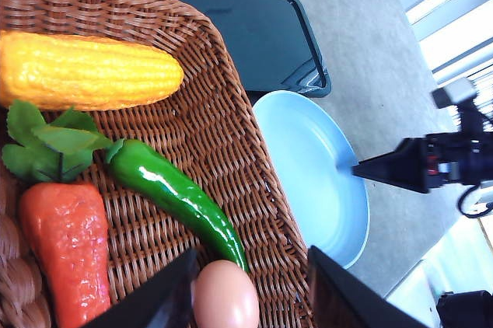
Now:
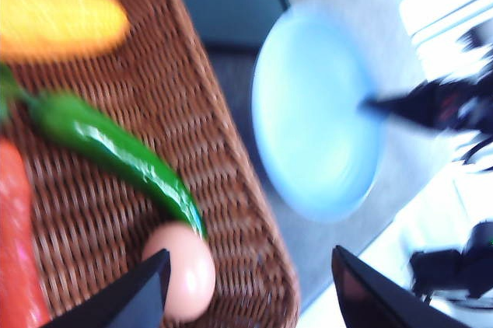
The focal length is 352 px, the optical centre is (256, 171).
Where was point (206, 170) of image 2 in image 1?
[248, 208]
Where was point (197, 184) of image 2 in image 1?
[241, 222]
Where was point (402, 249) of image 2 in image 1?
[431, 290]
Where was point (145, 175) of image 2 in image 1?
[195, 212]
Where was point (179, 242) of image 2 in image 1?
[226, 278]
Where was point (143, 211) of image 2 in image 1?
[191, 246]
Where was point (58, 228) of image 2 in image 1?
[119, 260]
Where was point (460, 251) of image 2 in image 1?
[491, 293]
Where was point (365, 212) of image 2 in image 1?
[394, 251]
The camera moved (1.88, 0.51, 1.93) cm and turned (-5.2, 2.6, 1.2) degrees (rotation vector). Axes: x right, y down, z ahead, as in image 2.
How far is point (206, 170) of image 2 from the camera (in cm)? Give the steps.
Match in image 1: (248, 208)
Lens distortion: small
Corrected for the turn = (248, 208) rotated by (5.2, -2.6, -1.2) degrees = (233, 176)
Disparity in x = 233 - 206 = 27 px
Pixels from centre = 233 - 256 = -23 px
Depth = (focal length * move right - pixels from centre * move ahead) / disparity = (352 * 1.88 - (-23) * 1.93) / 27 = (661.76 - (-44.39)) / 27 = 706.15 / 27 = 26.2 cm
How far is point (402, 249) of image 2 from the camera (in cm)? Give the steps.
Match in image 1: (431, 290)
Lens distortion: small
Corrected for the turn = (431, 290) rotated by (5.2, -2.6, -1.2) degrees = (409, 250)
Disparity in x = 409 - 402 = 7 px, too small to triangulate
Depth by eye ≈ 52.0 cm
